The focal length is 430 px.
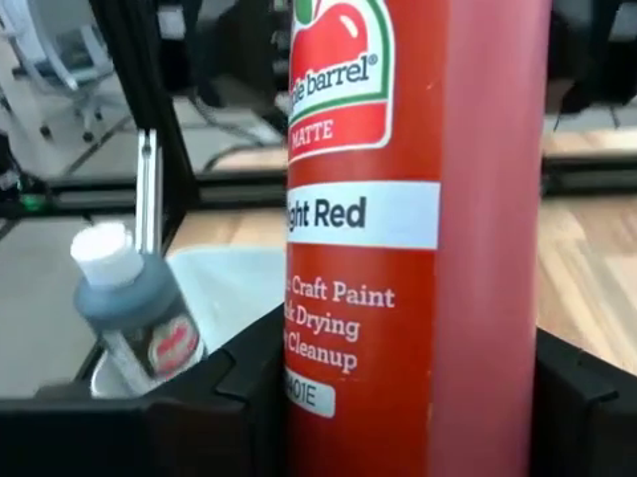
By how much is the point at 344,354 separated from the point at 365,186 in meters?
0.026

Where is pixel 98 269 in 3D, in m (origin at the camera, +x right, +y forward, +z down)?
(-0.107, 0.218, 0.015)

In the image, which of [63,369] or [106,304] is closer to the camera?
[106,304]

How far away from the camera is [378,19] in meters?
0.064

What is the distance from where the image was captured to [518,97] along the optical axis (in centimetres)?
6.4

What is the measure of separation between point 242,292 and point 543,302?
0.263 meters

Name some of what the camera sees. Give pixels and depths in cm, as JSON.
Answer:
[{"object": "dark bottle", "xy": [133, 318], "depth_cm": 22.6}]

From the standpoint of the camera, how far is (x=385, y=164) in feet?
0.208

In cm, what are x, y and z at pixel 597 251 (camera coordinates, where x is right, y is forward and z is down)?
(27.9, 41.2, 1.3)

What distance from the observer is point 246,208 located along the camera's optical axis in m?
0.530

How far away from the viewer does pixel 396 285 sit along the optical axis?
6.3 cm

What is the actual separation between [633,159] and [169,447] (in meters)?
0.631

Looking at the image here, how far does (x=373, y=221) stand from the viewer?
0.064m

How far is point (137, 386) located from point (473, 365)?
236mm

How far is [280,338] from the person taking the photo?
80 millimetres

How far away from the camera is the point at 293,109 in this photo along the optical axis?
0.256 feet

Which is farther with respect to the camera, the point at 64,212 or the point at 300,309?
the point at 64,212

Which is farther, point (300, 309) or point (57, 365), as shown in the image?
point (57, 365)
